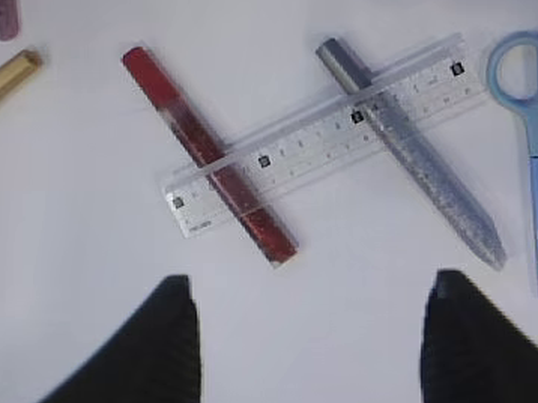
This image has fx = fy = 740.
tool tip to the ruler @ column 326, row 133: 224 mm
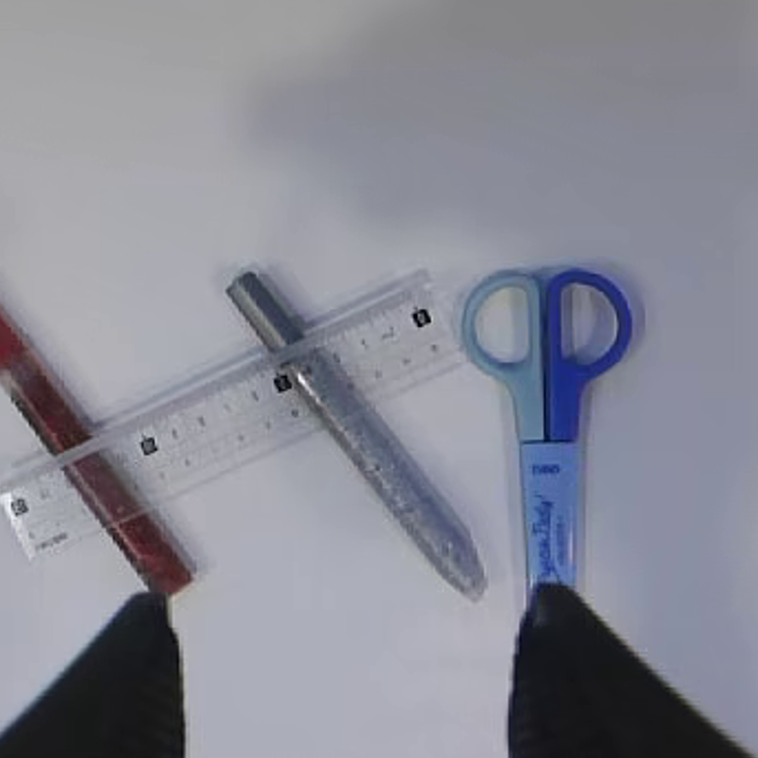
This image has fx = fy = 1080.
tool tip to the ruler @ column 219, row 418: 239 mm
